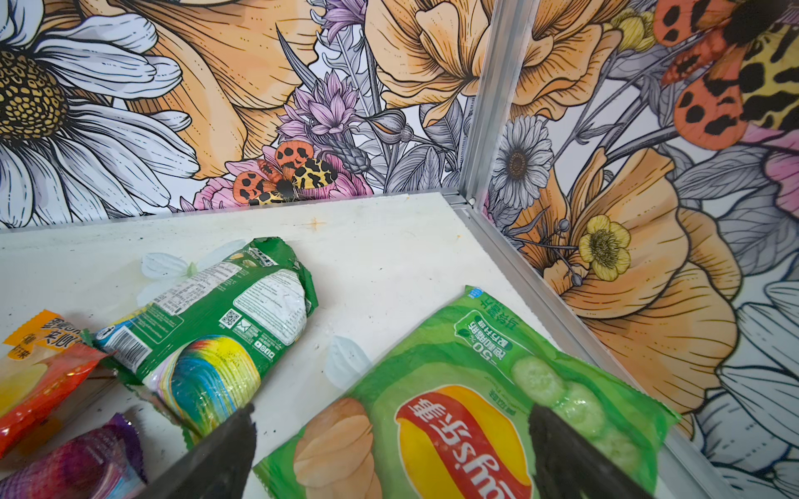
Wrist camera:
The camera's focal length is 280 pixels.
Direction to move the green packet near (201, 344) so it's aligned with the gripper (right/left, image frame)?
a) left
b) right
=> b) right
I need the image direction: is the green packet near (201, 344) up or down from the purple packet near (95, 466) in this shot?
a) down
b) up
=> b) up
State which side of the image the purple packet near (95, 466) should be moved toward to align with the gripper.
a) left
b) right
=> b) right
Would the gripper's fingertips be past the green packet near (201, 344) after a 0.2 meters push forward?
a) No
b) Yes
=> b) Yes
